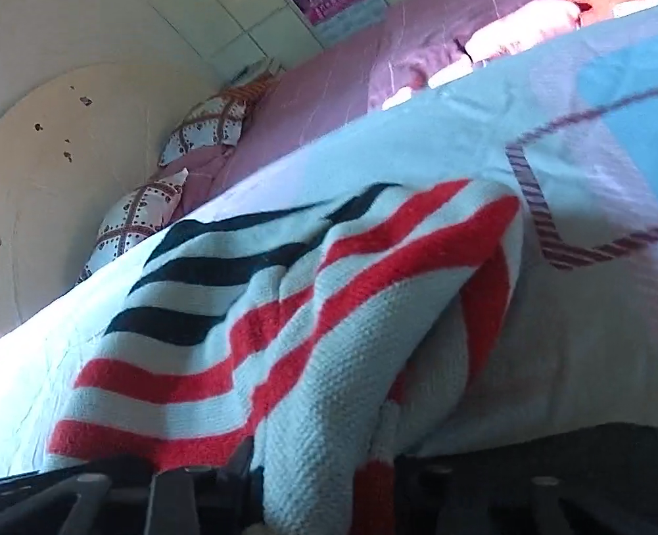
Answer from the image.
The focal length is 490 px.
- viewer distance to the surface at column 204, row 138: 1.79 meters
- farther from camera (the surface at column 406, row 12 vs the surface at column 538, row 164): the surface at column 406, row 12
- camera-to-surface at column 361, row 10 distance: 2.27 meters
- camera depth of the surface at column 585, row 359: 0.15 meters
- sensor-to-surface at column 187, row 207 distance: 1.48 meters
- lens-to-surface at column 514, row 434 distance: 0.15 meters
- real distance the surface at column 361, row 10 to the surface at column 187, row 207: 1.50 meters
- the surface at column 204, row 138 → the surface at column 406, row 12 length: 0.87 meters
